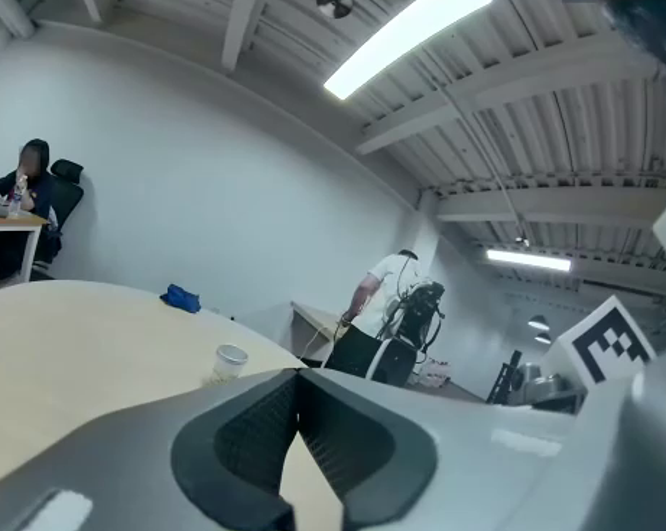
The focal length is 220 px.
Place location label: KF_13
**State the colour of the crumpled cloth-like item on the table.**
Blue

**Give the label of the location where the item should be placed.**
KF_13

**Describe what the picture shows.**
A gripper is held over a light-coloured table in a white-walled room, with one person seated at a desk and another standing with a backpack.

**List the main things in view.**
Gripper, table, clear cup, blue crumpled item, two people, office chair, desk, backpack, ceiling lights, black-and-white marker

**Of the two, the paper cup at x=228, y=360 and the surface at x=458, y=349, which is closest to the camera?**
The paper cup at x=228, y=360

